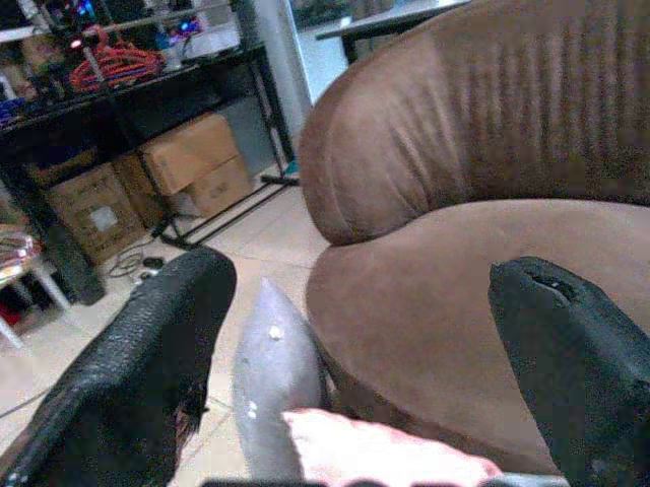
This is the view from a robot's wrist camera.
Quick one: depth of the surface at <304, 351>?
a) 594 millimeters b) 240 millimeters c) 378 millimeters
a)
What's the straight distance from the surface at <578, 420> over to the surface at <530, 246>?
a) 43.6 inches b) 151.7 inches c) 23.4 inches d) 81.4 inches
c)
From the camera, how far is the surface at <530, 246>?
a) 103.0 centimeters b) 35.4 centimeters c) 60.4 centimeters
c)
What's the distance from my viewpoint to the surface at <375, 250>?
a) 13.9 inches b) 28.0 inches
b)
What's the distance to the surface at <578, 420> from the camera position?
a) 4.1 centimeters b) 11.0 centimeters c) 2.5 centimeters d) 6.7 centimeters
d)
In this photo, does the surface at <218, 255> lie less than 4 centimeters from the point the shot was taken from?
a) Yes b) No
b)
